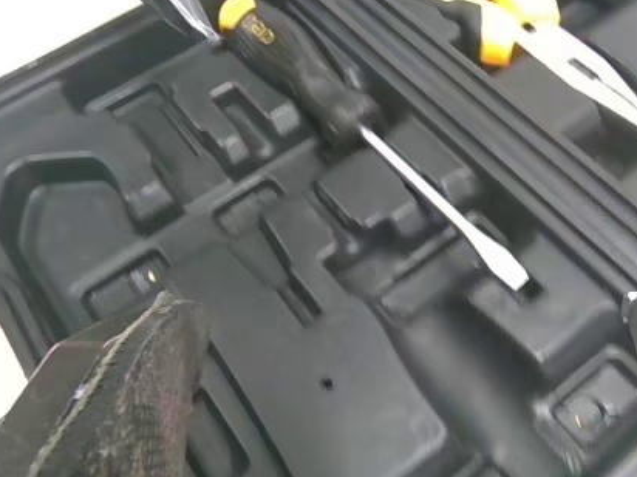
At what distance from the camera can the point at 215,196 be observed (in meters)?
0.21

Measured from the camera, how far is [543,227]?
0.18m

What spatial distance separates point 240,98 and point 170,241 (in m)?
0.06

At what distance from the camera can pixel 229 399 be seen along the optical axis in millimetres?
169

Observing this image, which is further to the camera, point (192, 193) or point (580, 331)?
point (192, 193)

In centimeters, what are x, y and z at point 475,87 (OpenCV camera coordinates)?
(5.3, -5.1, 20.1)

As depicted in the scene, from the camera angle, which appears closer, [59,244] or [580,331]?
[580,331]

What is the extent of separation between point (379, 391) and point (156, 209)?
0.308 ft

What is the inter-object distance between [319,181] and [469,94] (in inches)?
2.31

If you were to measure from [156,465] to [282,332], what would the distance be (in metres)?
0.10

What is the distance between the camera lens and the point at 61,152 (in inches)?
8.41

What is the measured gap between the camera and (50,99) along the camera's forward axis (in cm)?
22.7

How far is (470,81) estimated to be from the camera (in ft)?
0.66

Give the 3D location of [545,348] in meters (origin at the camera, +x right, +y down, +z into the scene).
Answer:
(0.061, 0.030, 0.159)

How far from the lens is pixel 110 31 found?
23.8 centimetres

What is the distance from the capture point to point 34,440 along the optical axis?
0.199 feet

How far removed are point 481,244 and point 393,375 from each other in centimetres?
4.9

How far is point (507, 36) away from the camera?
0.21 meters

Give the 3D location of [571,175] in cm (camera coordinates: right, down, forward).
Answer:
(7.7, -1.9, 17.9)

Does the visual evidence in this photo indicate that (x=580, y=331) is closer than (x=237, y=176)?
Yes

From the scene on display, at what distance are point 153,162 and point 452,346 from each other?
0.377 feet
